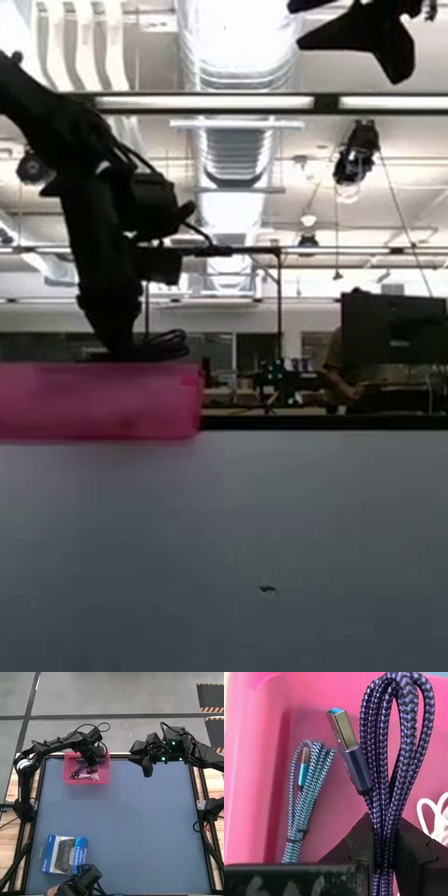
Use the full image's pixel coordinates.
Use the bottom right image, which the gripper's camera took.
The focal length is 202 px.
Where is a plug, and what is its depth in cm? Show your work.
Position in the image: (346, 740)
Endpoints: (333, 708), (367, 794)
Size in pixels = √((367 - 333)² + (794 - 708)²) = 92 px
Physical size ≈ 3.7 cm
Distance from the camera = focal length · physical size / size in pixels = 202 · 3.7 / 92 = 8.1 cm
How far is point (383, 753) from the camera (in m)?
0.083
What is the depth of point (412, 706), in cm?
7.1
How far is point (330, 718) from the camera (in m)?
0.079
